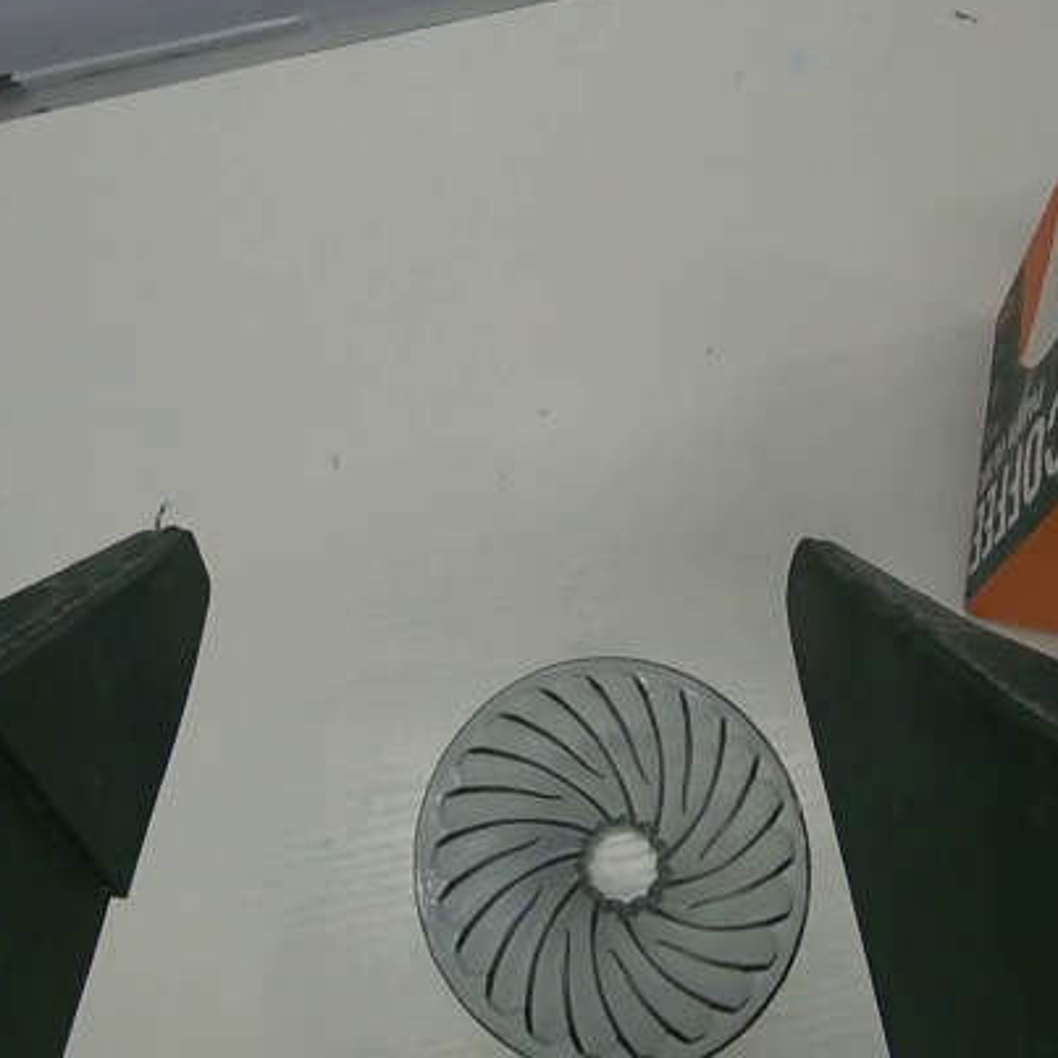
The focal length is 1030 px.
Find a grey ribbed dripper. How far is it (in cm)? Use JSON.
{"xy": [610, 836], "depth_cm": 35.7}
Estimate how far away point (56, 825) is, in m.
0.104
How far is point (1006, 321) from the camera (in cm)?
40.5
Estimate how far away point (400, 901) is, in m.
0.363
